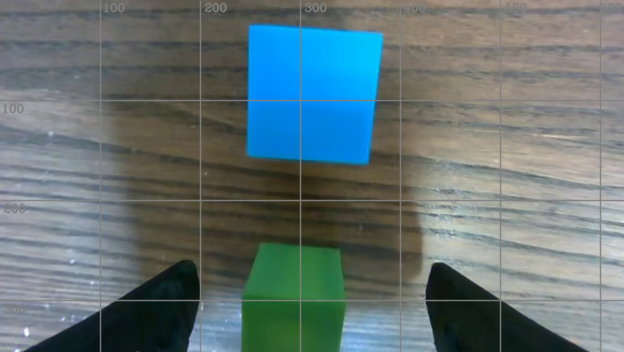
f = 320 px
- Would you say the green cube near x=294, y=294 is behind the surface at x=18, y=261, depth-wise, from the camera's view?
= nope
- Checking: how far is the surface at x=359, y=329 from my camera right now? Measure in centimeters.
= 11.4
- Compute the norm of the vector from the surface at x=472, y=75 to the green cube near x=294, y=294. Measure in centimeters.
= 7.8
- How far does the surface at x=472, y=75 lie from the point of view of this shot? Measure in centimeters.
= 9.1
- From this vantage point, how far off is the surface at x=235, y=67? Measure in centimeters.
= 9.0
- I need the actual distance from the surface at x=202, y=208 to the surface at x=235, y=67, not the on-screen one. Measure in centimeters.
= 4.5
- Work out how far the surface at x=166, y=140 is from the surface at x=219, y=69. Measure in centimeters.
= 2.7
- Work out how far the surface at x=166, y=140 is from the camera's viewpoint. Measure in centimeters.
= 9.6
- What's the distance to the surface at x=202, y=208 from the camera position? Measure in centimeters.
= 10.2
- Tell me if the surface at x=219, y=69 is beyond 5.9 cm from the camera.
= yep
